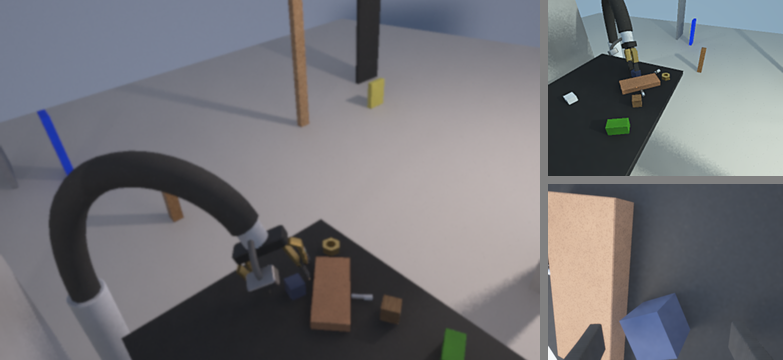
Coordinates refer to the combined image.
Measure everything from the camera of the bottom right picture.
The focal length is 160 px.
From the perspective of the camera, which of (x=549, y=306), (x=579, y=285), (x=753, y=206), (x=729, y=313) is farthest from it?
(x=549, y=306)

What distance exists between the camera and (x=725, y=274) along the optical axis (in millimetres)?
117

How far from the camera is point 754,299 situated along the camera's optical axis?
0.113 meters

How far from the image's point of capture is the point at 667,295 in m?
0.140

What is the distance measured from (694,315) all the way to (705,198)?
91mm

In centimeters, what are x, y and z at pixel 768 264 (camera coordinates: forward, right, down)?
(10.5, 6.8, -0.5)

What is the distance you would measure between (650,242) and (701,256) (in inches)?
1.75

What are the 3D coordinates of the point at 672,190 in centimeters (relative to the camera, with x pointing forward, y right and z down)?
(11.8, 0.5, -6.0)

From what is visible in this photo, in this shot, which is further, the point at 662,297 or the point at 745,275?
the point at 662,297

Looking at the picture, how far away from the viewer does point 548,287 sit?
0.207 metres

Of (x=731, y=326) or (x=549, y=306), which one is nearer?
(x=731, y=326)

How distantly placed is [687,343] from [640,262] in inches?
3.34

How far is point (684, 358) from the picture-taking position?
0.490 ft

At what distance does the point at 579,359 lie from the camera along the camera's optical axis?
81 mm

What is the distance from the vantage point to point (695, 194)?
112 millimetres

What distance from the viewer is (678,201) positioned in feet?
0.386

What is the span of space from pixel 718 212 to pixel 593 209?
0.301ft

